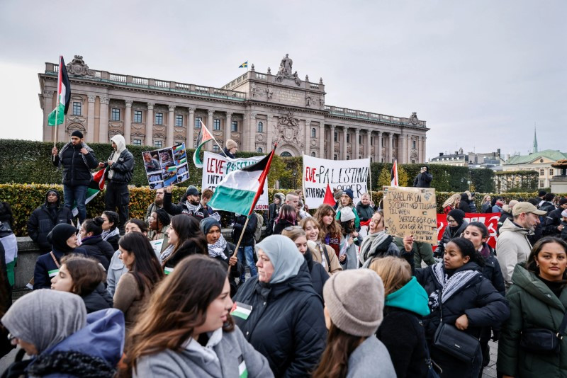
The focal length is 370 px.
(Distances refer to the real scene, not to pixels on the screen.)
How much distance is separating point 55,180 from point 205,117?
3498 centimetres

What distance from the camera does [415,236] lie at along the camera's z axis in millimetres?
5340

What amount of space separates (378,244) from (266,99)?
5393cm

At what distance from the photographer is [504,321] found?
3578mm

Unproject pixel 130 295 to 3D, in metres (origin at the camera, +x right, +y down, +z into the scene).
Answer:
(-1.28, 0.89, 3.11)

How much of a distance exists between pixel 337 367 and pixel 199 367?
79cm

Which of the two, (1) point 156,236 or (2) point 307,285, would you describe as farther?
(1) point 156,236

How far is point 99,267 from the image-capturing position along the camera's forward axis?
10.4ft

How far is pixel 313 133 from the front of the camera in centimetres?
6256

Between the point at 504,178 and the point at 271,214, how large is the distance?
6362 centimetres

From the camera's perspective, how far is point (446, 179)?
4856 centimetres

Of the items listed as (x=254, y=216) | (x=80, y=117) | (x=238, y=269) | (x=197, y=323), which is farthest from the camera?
(x=80, y=117)

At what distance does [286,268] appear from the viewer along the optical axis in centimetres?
298

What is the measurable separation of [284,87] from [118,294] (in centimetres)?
5814

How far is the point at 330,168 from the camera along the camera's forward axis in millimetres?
11172

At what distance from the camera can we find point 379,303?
2.22 m

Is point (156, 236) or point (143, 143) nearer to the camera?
point (156, 236)

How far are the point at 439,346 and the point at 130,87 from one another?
52.1 metres

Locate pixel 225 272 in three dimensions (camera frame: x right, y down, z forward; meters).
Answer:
(-0.32, 0.46, 2.04)

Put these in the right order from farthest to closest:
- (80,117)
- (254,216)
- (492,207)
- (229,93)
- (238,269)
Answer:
(229,93) > (80,117) > (492,207) > (254,216) > (238,269)

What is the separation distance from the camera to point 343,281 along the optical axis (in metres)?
2.26

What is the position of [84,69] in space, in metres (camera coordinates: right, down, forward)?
(-24.20, -14.54, 45.50)

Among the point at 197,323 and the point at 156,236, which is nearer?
the point at 197,323
